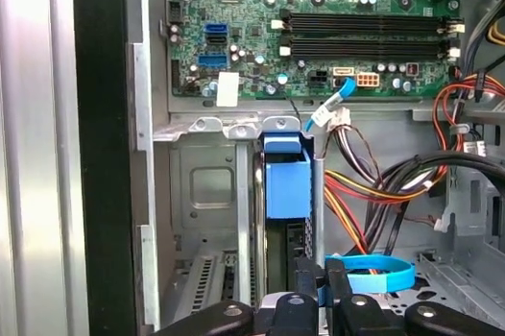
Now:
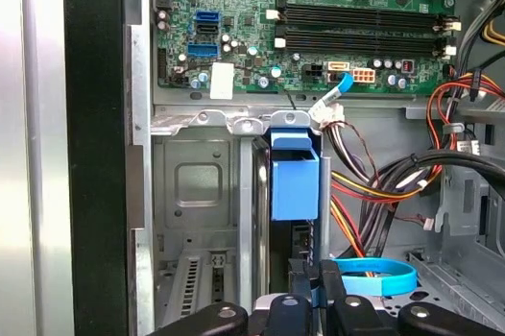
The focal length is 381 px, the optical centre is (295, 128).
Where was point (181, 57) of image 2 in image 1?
[193, 67]
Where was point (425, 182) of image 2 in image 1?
[430, 183]
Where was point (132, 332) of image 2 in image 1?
[140, 320]
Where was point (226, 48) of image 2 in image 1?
[234, 57]
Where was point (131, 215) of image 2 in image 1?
[136, 213]
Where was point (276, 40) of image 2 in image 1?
[281, 49]
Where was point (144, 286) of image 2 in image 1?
[149, 277]
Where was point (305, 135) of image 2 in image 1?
[296, 139]
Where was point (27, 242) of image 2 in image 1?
[58, 243]
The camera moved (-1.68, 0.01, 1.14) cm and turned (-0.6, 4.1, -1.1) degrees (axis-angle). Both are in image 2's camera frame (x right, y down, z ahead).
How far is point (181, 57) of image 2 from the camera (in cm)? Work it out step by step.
In image 1: (193, 67)
Lens distortion: small
Without the rotation = (193, 67) rotated by (0.6, -4.1, 1.1) degrees = (164, 59)
Disparity in x = 164 - 181 = -17 px
Pixels from centre = 164 - 295 = -131 px
Depth = (focal length * move right - pixels from centre * move ahead) / disparity = (381 * (-1.68) - (-131) * 1.14) / (-17) = (-640.08 - (-149.34)) / (-17) = -490.74 / (-17) = 28.9 cm
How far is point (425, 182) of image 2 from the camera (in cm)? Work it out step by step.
In image 1: (430, 183)
Lens distortion: small
Without the rotation = (430, 183) rotated by (0.6, -4.1, 1.1) degrees = (399, 180)
Disparity in x = 399 - 425 = -26 px
Pixels from centre = 399 - 295 = 104 px
Depth = (focal length * move right - pixels from centre * move ahead) / disparity = (381 * (-1.68) - 104 * 1.14) / (-26) = (-640.08 - 118.56) / (-26) = -758.64 / (-26) = 29.2 cm
